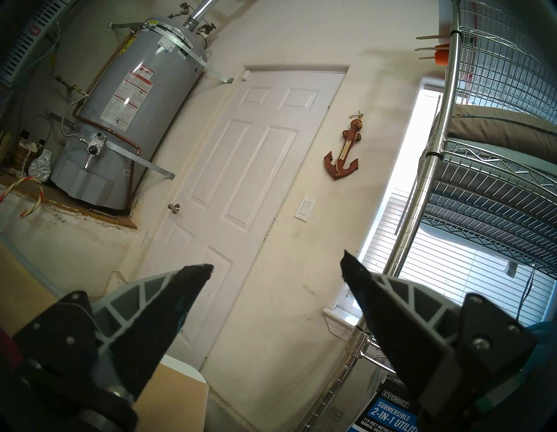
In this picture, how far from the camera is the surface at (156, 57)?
1.292 m

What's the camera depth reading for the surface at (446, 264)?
0.728 m

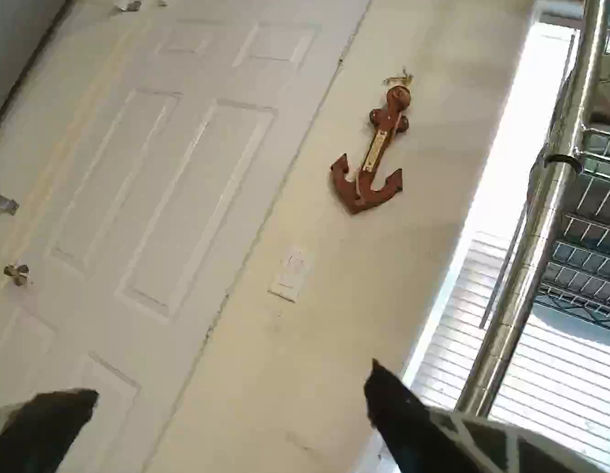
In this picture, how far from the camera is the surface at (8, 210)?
1.390 m

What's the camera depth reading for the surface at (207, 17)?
1.465 m

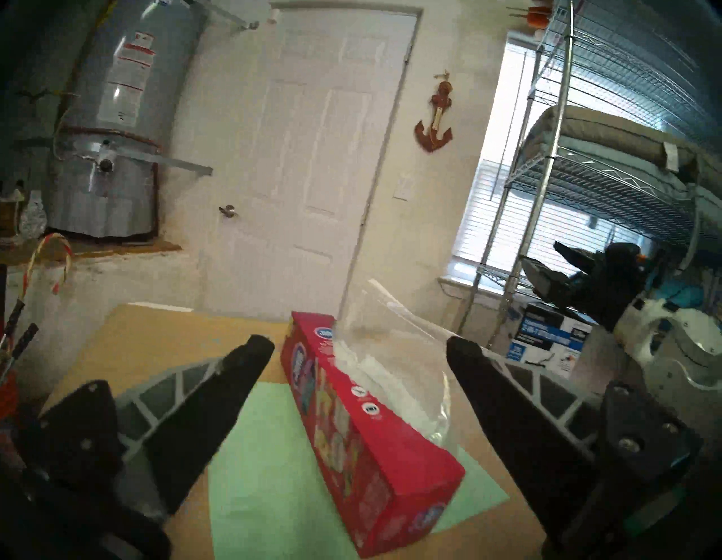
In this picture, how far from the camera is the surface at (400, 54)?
1.142 m

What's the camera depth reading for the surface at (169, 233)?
1.582 m

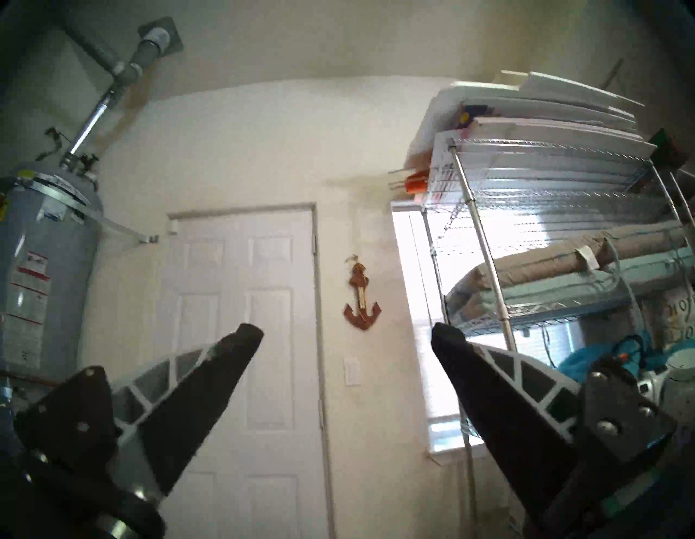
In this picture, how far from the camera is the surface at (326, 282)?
1.260 m

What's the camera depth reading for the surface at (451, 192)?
1.203 m

